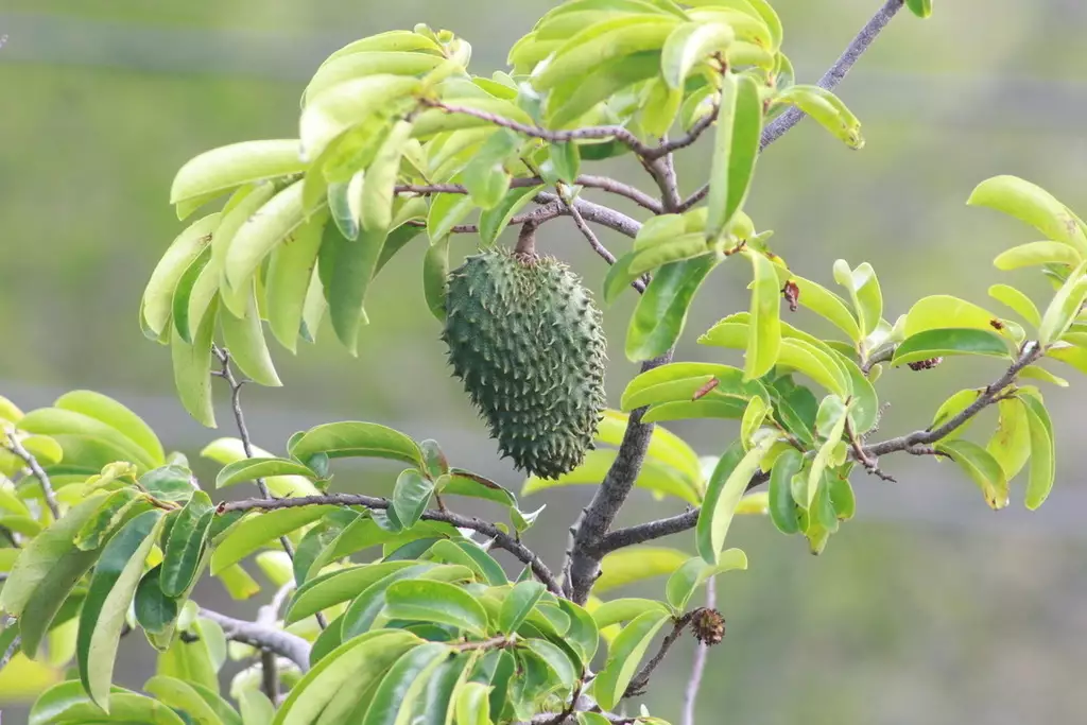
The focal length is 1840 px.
Need depth of the tree branch @ [861, 454] from the camera.
Roughly 1.111 meters.
Depth to the green leaf @ [110, 602], please.
It's 1.108 meters away.
Not the pixel distance, the real one: how far is the green spiky fruit @ [529, 357] from the tree branch @ [861, 454]?
~0.255 meters
